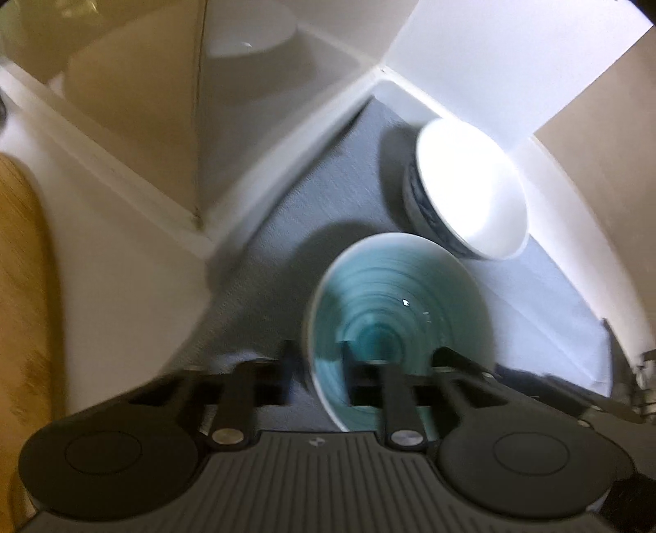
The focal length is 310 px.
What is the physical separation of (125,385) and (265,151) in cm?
14.0

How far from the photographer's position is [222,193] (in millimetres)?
120

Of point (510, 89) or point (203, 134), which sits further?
point (510, 89)

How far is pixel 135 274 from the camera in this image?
148 mm

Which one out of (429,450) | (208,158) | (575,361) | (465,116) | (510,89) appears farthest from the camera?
(575,361)

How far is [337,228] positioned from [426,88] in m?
0.153

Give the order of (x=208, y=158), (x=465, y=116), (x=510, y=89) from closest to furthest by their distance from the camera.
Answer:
(x=208, y=158)
(x=510, y=89)
(x=465, y=116)

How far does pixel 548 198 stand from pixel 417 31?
308 millimetres

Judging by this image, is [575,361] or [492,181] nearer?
[492,181]

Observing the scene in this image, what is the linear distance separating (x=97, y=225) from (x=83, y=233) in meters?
0.011

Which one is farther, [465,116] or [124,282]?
[465,116]

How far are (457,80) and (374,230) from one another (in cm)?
14.9

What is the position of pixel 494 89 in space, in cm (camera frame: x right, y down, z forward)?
(14.0, -15.2, 18.0)

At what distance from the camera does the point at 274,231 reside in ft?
0.567

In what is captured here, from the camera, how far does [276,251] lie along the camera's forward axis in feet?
0.568

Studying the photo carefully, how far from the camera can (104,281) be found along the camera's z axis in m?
0.141

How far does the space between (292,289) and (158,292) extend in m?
0.076

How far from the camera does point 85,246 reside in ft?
0.459

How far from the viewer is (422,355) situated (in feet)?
0.608

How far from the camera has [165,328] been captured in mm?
147

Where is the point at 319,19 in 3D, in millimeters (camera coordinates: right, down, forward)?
(0, -90, 78)

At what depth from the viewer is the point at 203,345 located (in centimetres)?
15.1

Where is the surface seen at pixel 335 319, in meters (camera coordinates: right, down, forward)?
(0.009, 0.023, 0.175)
